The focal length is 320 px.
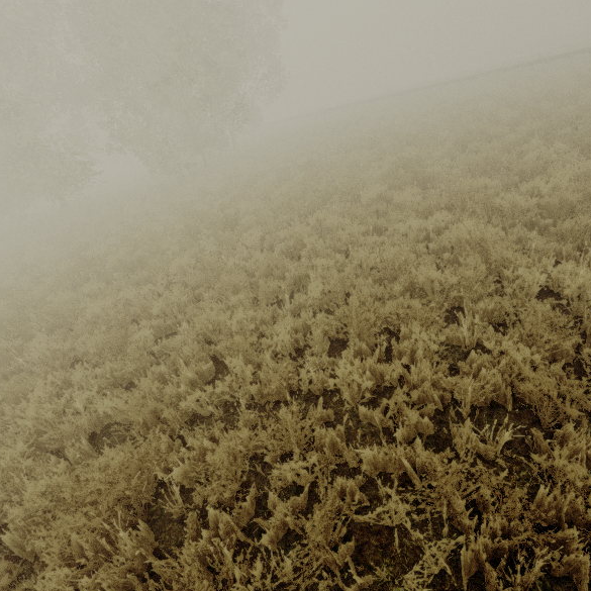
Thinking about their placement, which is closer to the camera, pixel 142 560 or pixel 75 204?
pixel 142 560

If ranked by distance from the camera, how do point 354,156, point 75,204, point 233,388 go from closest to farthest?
point 233,388 → point 354,156 → point 75,204

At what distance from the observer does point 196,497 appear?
127 inches

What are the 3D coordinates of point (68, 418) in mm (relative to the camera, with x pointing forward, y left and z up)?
(4487, 3113, -1683)

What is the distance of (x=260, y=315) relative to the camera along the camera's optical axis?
211 inches

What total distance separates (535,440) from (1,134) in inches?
1220

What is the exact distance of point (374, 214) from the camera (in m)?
7.57

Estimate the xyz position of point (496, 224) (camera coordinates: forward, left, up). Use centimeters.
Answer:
(599, -376, 133)

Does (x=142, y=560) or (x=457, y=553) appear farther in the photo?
(x=142, y=560)

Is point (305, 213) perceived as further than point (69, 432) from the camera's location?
Yes

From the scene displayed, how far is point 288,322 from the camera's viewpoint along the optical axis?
4.88 meters

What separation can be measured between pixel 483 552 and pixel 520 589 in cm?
25

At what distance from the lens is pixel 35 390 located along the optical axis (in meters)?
4.70

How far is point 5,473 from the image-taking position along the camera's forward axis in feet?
12.3

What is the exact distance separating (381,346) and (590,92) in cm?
1547

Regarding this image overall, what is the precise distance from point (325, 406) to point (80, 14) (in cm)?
2316

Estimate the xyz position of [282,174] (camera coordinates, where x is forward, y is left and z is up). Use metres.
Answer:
(13.29, 0.54, 5.03)

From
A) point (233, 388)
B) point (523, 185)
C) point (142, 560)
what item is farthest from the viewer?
point (523, 185)

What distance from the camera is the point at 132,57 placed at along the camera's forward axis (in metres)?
17.1

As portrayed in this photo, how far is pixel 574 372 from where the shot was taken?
3.43 m

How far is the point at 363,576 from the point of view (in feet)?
8.22

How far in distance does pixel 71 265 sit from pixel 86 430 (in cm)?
752
